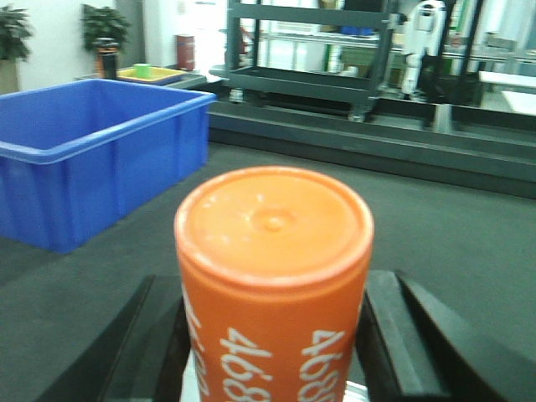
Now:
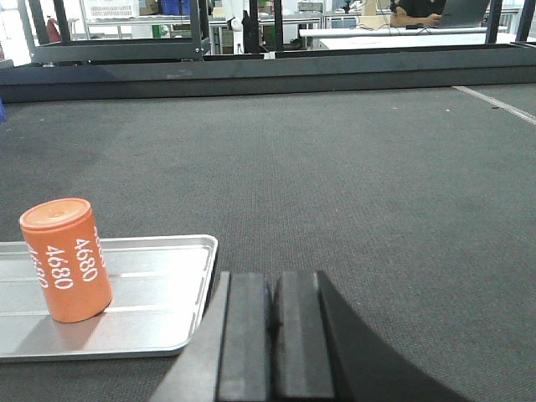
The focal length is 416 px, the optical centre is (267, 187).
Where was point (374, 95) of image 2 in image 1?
out of view
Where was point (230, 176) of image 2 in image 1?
hidden
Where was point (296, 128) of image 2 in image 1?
[465, 247]
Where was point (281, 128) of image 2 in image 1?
[449, 242]
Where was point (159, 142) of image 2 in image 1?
hidden
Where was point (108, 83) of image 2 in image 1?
[289, 141]
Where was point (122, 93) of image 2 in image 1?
[298, 152]
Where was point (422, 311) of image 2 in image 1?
out of view
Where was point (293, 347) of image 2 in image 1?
out of view
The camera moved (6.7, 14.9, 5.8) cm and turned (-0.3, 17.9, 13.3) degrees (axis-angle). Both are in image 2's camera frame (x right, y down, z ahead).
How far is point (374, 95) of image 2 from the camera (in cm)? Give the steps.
Match in image 1: out of view, so can't triangulate
Estimated depth ≈ 91.8 cm
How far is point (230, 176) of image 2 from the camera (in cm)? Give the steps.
Match in image 1: hidden, so can't triangulate
Estimated depth ≈ 55.2 cm
